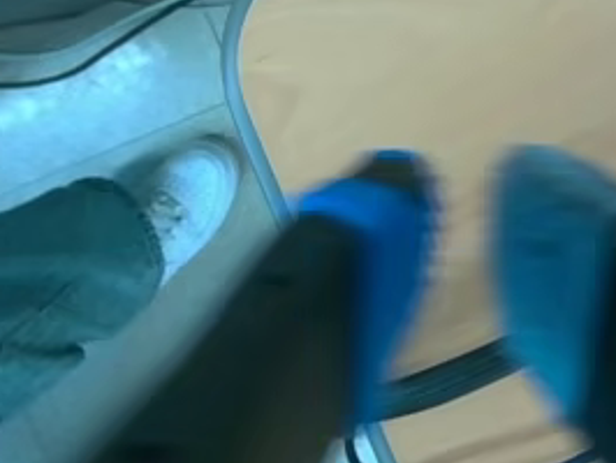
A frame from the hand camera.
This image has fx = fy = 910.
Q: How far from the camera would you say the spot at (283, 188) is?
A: 37.1 cm
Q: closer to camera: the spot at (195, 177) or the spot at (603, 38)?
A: the spot at (603, 38)
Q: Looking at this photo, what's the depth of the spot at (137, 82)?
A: 113.2 cm
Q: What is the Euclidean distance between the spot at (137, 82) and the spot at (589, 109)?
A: 86.1 cm
